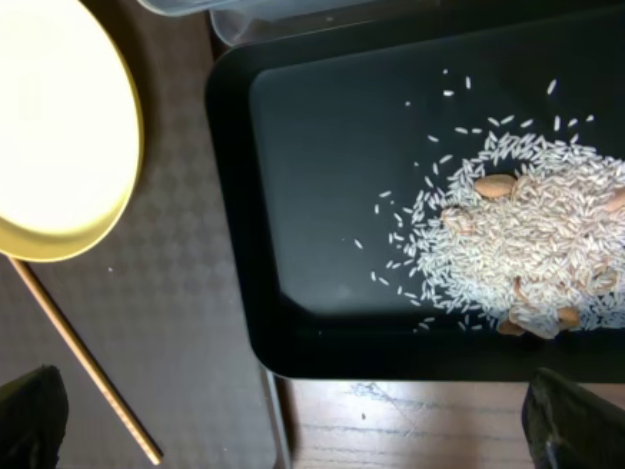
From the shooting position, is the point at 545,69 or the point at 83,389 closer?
the point at 545,69

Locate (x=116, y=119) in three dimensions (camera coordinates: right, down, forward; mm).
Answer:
(-126, -74, 291)

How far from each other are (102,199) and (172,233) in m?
0.054

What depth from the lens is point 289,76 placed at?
263 millimetres

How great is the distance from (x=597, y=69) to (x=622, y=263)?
0.331 ft

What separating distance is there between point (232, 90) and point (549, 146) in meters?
0.171

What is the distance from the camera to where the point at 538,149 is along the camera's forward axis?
246mm

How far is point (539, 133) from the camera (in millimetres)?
244

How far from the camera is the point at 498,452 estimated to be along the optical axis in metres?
0.303

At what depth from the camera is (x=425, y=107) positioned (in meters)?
0.253

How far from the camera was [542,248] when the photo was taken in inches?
10.11

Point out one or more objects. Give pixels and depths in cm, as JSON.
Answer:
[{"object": "black tray", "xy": [308, 198], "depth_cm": 28.2}, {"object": "yellow plate", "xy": [23, 112], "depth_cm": 30.4}]

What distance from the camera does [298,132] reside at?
0.891 feet

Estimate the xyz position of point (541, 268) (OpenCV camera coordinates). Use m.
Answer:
(0.125, 0.018, 0.260)

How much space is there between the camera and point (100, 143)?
0.298m

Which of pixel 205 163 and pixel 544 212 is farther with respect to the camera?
pixel 205 163

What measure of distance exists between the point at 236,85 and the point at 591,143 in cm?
18.8

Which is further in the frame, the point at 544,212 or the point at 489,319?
the point at 489,319
